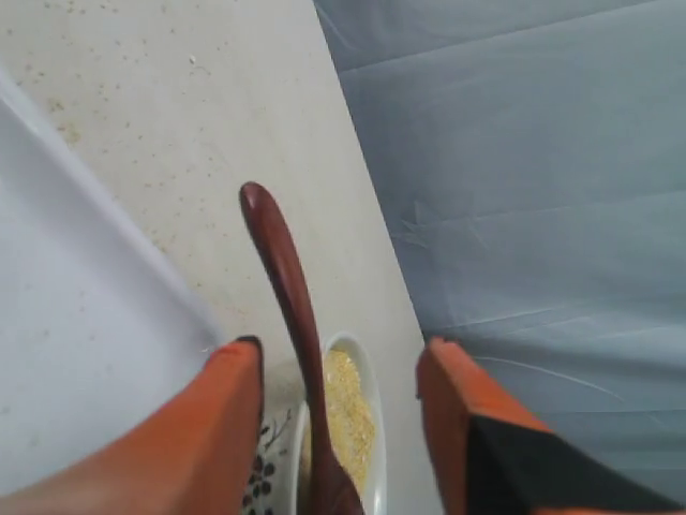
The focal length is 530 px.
[INFO] the spot at pixel <117, 127> vs the handle near <281, 258> depth delta (cm): 3.0
[INFO] depth to the spot at pixel <393, 97> (cm): 60.2
[INFO] the spot at pixel <608, 159>-to-spot at pixel <490, 275> depth gap (cm): 15.5
